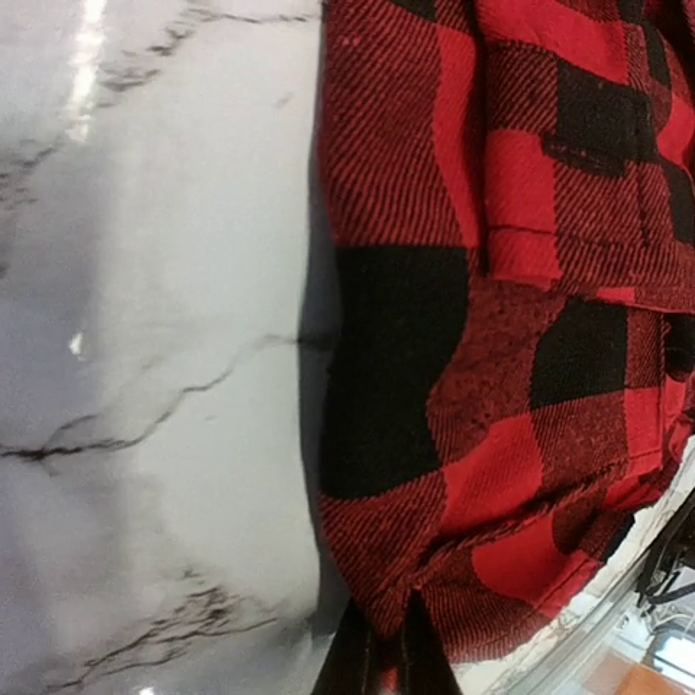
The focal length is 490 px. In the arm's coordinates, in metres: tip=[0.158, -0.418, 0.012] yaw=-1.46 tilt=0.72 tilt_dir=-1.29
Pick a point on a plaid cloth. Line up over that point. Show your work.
Plaid cloth: pixel (526, 152)
Going straight down, the gripper lands at: (372, 599)
Offset right in the image ≈ 0.023 m
Offset up in the image ≈ 0.088 m
Image right, in the arm's axes = (cos(yaw), sin(yaw)) = (cos(-1.46), sin(-1.46)) = (0.111, -0.994)
Image up, in the arm's axes = (-sin(yaw), cos(yaw)) = (0.994, 0.111)
Move = offset right · image right + offset up · image up = 0.023 · (0.111, -0.994) + 0.088 · (0.994, 0.111) = (0.090, -0.013) m
New position = tip + move = (0.158, -0.418) + (0.090, -0.013) = (0.248, -0.431) m
Length of the move = √(0.090² + (-0.013)²) = 0.091 m
Lined up already (within 0.02 m)? 0.091 ≥ 0.02, so no
